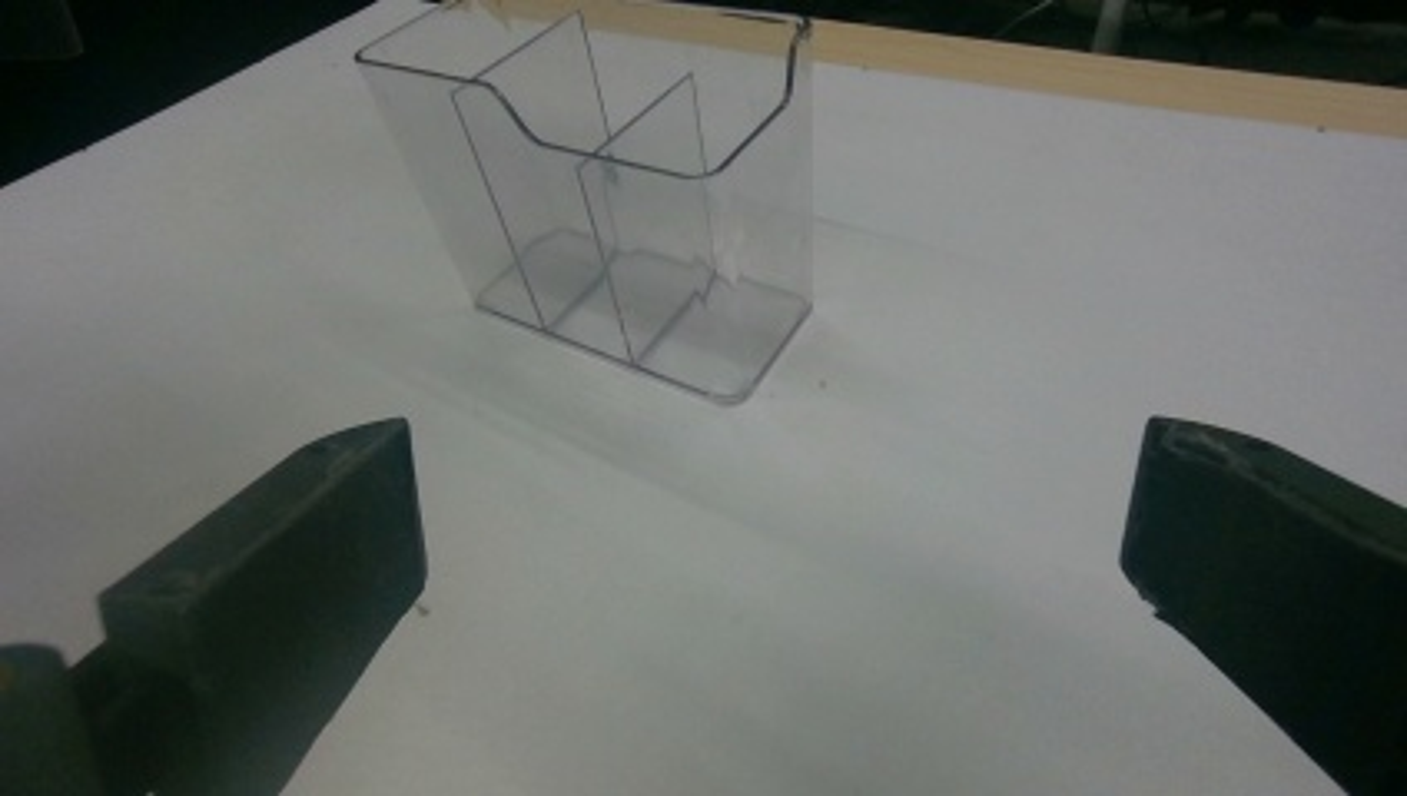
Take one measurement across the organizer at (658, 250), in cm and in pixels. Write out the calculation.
Physical size ~ 12.9 cm
Opposite edges: (426, 200), (808, 200)
Apparent size = 808 - 426 = 382 px
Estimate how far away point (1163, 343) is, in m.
0.23
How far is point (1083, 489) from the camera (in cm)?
20.2
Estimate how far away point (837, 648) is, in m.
0.18
